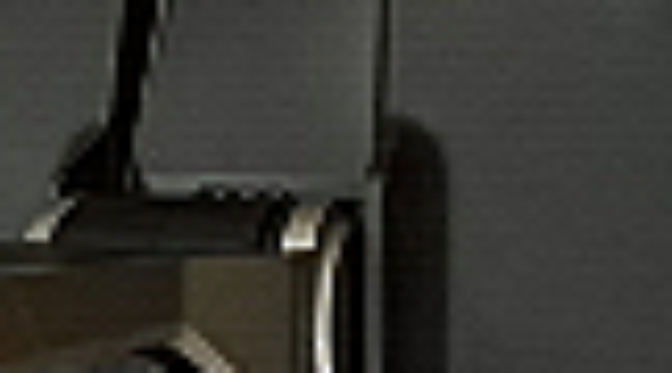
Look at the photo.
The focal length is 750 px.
Query: Identify whichever of the spot at pixel 153,203 and the spot at pixel 286,120 lies farther from the camera. Use a full sentence.
Result: Of the spot at pixel 153,203 and the spot at pixel 286,120, the one sitting further away is the spot at pixel 286,120.
Query: Which is nearer to us in this shot, the spot at pixel 402,285 or the spot at pixel 302,161? Use a full sentence.
Result: Of the spot at pixel 402,285 and the spot at pixel 302,161, nearest the camera position is the spot at pixel 402,285.
Query: Need depth of the spot at pixel 667,261 from the camera. Round it. Use a full sentence.
Result: From where the picture was taken, the spot at pixel 667,261 is about 39 cm away.
Query: At what distance from the camera does the spot at pixel 601,277 appear? Round it. Use a full sentence.
Result: From the look of it, the spot at pixel 601,277 is 40 cm from the camera.
Query: Estimate how far the spot at pixel 667,261 lies from the spot at pixel 153,203 in the physical scene. Round it. Use a full sentence.
Result: The distance of the spot at pixel 153,203 from the spot at pixel 667,261 is about 26 cm.
Query: Give the depth of the spot at pixel 543,103 relative to the camera. Round it. Use a full sentence.
Result: The distance from the camera to the spot at pixel 543,103 is 42 cm.
